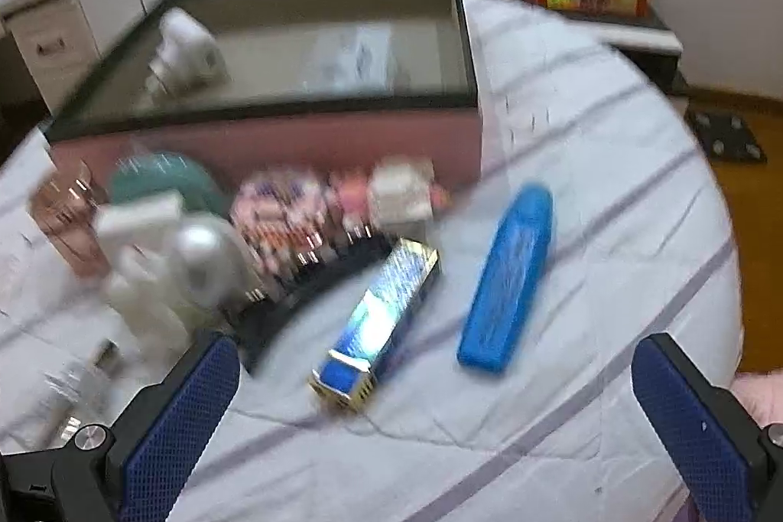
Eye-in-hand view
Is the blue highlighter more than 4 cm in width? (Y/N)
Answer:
N
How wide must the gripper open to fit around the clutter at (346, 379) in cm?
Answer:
2.2 cm
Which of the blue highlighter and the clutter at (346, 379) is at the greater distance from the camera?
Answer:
the blue highlighter
